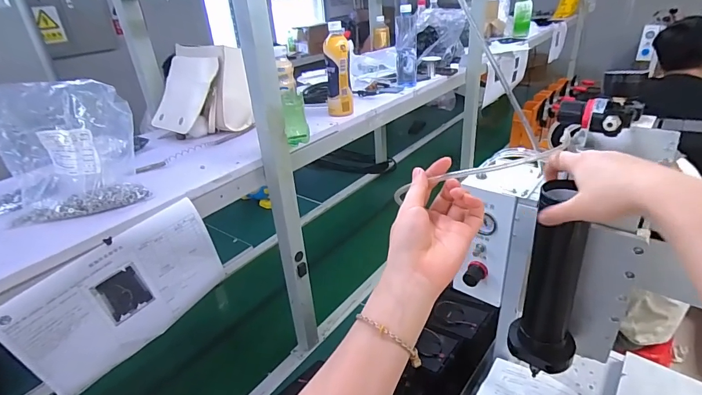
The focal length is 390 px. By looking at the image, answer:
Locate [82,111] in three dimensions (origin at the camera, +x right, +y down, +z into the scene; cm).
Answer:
(-41.9, -13.4, 60.3)

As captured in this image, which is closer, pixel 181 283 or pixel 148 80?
pixel 181 283

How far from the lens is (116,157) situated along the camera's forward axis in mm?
658

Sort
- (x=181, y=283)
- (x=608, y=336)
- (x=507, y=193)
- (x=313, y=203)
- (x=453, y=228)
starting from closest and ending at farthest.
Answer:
1. (x=453, y=228)
2. (x=608, y=336)
3. (x=507, y=193)
4. (x=181, y=283)
5. (x=313, y=203)

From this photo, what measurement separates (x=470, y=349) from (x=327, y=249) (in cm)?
102.3

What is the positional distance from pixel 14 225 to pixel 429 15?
149.3 cm

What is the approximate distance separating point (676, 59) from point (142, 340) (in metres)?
2.407

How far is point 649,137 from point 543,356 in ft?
1.006

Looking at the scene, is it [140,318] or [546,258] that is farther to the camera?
[140,318]

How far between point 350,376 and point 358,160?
179.4cm

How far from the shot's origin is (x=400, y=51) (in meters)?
1.224

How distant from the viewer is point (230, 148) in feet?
2.768

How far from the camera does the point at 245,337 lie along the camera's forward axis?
125.6cm

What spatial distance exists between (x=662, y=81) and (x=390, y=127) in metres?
1.425

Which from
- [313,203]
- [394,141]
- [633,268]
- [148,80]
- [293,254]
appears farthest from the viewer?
[394,141]

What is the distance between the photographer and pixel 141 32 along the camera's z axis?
0.935m

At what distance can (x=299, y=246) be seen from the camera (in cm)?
87.7

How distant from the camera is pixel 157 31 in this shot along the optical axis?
38.42 inches

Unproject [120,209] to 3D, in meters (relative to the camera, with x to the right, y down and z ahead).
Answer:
(-0.377, 0.020, 0.632)

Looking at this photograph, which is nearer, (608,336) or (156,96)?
(608,336)

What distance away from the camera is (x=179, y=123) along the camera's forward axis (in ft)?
2.888

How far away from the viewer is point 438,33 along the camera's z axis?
1.570 m

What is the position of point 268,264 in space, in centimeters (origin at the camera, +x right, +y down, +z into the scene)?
(-32.2, 26.0, 151.7)
